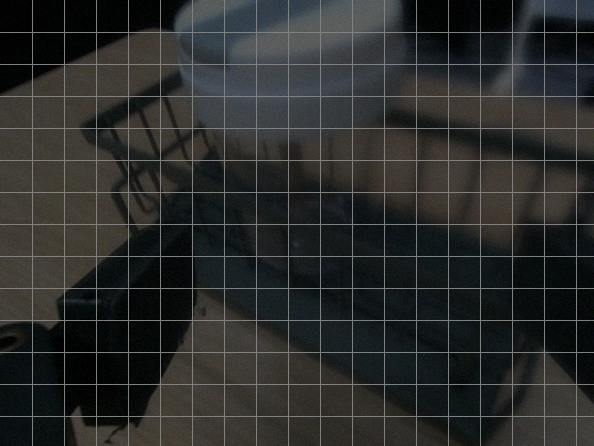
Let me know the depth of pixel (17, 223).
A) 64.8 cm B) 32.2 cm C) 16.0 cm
B
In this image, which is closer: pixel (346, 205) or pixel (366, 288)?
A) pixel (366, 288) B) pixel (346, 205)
B
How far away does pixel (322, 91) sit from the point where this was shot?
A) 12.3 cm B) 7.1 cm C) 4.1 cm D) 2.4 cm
A
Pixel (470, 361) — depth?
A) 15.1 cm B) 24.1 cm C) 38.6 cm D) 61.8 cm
A
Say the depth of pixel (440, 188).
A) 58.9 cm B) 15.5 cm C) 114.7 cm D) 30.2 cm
D
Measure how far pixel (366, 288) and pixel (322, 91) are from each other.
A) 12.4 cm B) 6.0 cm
A
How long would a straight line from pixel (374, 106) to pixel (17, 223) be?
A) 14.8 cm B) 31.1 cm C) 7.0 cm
B
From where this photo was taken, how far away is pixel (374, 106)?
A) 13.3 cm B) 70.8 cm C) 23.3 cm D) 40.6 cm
A
